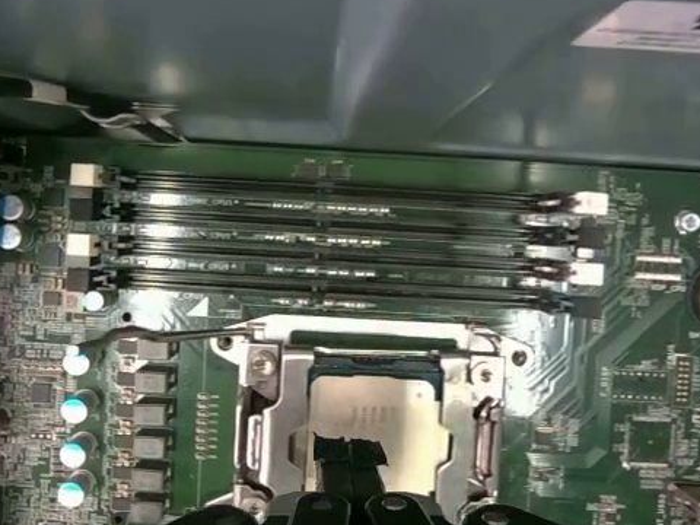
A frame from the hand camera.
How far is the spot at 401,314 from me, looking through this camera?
0.188 m
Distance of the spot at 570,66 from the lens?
0.095 m
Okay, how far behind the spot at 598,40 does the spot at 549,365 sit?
0.111 m
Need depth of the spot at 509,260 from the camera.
0.188 m
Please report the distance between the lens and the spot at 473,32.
0.084 m
